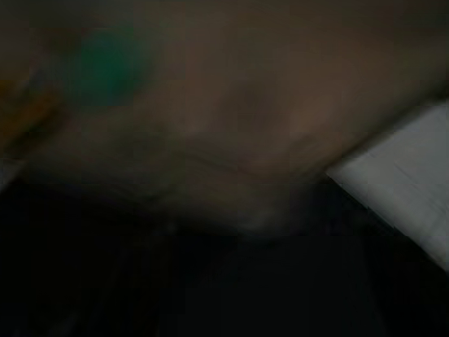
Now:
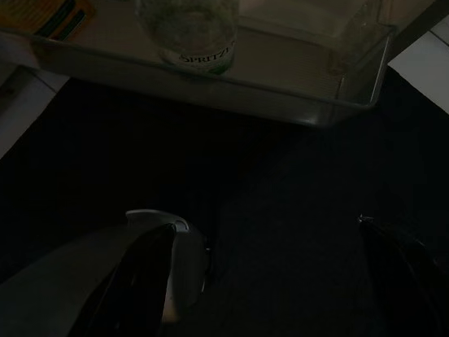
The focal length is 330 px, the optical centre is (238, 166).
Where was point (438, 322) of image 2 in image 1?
on the gripper
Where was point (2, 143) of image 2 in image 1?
out of view
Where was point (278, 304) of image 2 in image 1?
out of view
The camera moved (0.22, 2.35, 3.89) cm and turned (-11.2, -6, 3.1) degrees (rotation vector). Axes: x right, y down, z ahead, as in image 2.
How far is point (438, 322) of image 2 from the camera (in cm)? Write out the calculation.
In image 1: it moves with the camera, so can't triangulate
Estimated depth: about 6.7 cm
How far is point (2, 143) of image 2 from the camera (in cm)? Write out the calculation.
In image 1: out of view, so can't triangulate
Estimated depth: about 57.4 cm
